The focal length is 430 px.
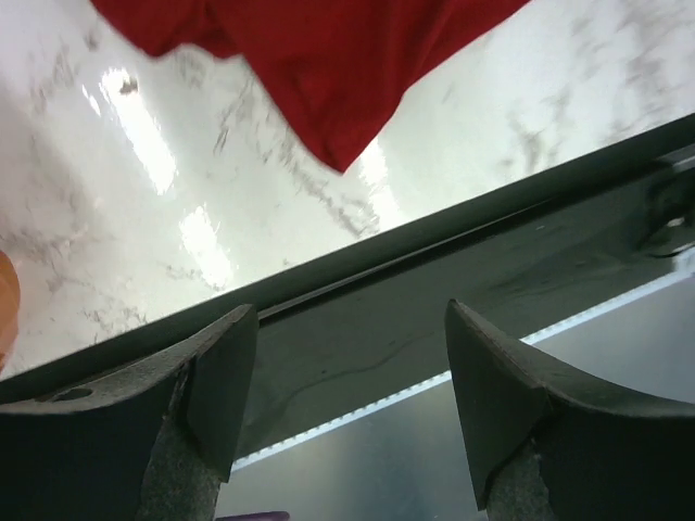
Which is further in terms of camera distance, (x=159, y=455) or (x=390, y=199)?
(x=390, y=199)

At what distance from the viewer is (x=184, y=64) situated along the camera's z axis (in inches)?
9.12

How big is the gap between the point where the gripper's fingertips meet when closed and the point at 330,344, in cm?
19.4

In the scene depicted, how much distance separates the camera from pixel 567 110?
30.6 centimetres

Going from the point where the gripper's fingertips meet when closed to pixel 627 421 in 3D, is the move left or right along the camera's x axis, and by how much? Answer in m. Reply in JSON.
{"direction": "right", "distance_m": 0.035}

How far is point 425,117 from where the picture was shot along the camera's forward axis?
0.922ft

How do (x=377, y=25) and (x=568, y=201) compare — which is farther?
(x=568, y=201)

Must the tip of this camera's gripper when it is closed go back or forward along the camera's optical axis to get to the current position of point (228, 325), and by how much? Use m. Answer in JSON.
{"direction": "back", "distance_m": 0.029}

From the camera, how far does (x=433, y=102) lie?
278mm

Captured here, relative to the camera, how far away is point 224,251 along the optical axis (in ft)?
0.93

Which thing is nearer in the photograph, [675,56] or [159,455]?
[159,455]

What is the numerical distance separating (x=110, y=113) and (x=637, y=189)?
15.47 inches

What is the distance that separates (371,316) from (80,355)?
209 millimetres

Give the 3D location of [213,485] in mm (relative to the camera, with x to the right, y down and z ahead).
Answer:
(-35, 56, 105)

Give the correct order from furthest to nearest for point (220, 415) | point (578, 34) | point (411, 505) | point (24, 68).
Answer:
point (411, 505) → point (578, 34) → point (24, 68) → point (220, 415)

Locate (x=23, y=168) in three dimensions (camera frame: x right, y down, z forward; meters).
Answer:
(-0.183, -0.052, 0.233)

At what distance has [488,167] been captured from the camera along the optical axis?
0.31 m

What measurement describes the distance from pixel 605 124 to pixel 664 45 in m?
0.06

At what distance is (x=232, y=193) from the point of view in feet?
0.88

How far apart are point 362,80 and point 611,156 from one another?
0.22 metres

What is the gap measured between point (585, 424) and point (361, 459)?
1.257 ft

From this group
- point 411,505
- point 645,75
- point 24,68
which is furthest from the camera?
point 411,505

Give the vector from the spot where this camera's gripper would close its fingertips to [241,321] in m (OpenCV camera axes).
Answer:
(-0.032, 0.000, -0.020)

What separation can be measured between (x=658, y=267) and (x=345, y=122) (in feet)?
1.10

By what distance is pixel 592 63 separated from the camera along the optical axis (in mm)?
296

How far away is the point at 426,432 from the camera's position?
41.3 centimetres

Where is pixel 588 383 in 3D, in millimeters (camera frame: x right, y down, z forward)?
(45, 23, 80)
